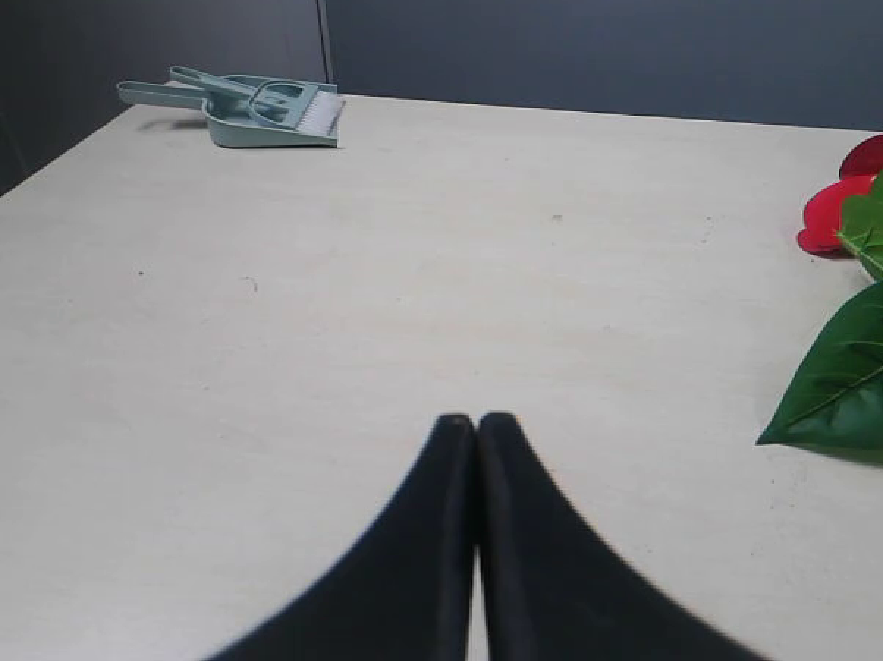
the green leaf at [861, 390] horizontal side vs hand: right
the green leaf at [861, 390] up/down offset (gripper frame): 93 mm down
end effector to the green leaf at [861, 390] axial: 192 mm
